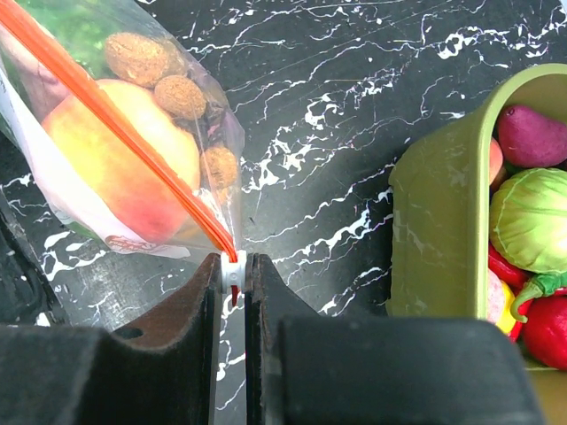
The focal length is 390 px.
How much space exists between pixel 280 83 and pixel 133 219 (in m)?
0.314

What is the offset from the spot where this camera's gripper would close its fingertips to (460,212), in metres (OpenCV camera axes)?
(0.152, -0.018, 0.152)

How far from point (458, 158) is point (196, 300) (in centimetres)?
27.5

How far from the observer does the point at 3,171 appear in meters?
0.348

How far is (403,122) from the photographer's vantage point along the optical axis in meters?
0.457

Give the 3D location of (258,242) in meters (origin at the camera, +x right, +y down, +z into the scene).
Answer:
(-0.027, 0.031, 0.406)

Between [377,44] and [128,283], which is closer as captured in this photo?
[128,283]

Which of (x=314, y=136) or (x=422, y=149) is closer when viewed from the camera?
(x=422, y=149)

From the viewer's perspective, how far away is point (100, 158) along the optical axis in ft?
0.459

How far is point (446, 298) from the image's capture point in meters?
0.315

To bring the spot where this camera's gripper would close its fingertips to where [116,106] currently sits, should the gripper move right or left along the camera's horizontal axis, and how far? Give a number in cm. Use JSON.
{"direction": "left", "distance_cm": 4.1}

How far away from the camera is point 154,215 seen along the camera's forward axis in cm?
14.8

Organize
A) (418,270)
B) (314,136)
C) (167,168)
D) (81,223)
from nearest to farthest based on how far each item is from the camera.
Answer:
(167,168)
(81,223)
(418,270)
(314,136)

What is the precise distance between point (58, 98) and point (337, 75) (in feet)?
1.158

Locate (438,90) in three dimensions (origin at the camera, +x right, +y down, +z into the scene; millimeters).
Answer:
(184, -145, 471)

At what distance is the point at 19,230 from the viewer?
0.350 metres

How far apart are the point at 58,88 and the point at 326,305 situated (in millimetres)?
345

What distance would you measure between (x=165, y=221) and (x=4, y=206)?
0.971 ft

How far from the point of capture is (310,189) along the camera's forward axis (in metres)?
0.423

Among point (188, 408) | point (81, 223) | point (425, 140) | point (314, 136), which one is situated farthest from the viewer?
point (314, 136)

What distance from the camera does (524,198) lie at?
362 mm

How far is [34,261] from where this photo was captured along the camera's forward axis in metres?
0.354

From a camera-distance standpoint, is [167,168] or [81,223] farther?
[81,223]

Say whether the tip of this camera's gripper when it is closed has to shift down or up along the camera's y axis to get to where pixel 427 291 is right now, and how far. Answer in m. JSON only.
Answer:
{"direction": "down", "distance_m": 0.051}

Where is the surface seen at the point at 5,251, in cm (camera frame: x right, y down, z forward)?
(-26.5, 3.8, 34.6)

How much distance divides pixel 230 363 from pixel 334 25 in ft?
1.276

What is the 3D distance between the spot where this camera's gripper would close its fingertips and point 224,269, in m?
0.017
